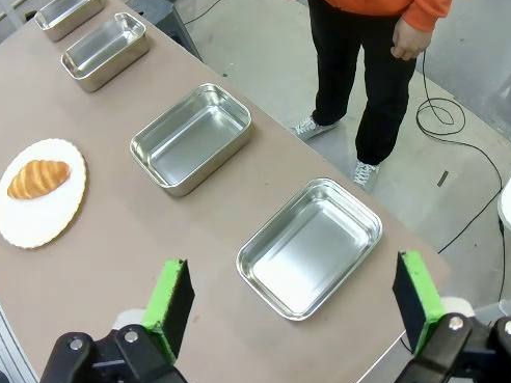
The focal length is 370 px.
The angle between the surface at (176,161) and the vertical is 88°.
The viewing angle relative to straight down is 25°.
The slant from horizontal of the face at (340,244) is 1°.
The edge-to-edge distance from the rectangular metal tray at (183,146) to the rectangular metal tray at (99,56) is 0.19 m.
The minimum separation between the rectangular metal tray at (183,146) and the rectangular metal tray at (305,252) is 0.13 m.
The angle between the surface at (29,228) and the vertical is 83°.
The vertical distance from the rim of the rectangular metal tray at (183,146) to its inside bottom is 0.05 m.
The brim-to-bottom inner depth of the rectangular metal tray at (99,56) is 0.05 m.
